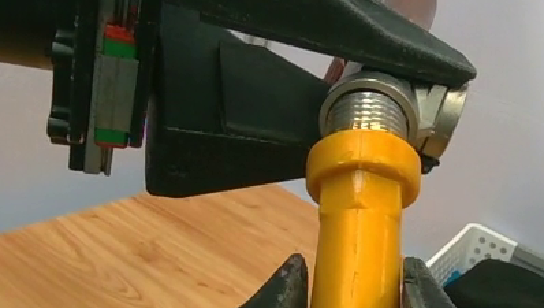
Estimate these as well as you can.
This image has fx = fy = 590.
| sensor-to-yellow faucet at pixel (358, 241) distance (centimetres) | 12 |
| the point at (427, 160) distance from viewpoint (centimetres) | 16 |
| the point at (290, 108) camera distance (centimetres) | 17 |
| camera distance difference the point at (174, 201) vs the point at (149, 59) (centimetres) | 63 |
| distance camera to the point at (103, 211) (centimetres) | 72 |
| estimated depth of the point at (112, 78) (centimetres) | 14 |
